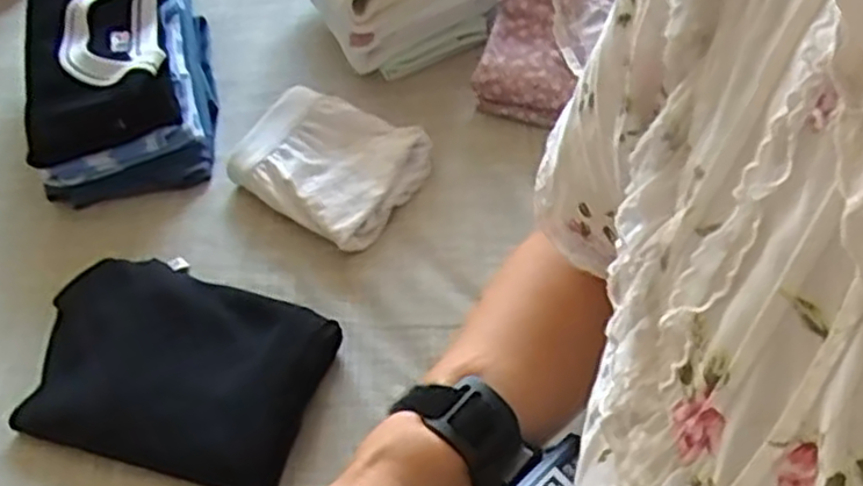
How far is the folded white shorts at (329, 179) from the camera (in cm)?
75.6
